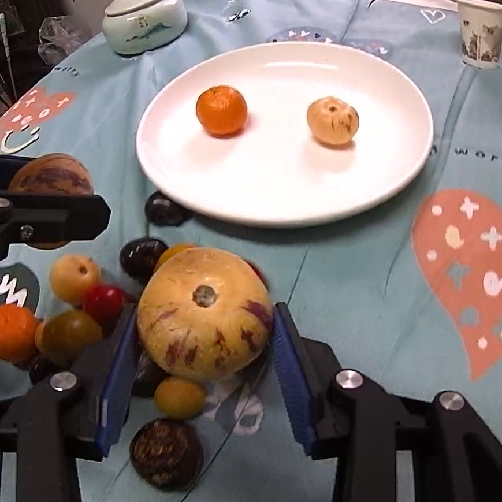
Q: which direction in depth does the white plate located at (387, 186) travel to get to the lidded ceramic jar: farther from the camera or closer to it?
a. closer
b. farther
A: b
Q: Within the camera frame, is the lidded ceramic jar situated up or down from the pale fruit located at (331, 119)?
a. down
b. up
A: b
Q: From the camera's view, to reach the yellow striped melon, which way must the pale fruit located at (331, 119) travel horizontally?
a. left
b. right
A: a
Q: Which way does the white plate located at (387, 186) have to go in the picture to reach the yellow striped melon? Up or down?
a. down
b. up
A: a
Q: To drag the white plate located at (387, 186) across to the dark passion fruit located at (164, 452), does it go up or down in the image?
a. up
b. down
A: b
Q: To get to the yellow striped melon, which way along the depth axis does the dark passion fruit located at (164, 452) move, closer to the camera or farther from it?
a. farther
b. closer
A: b
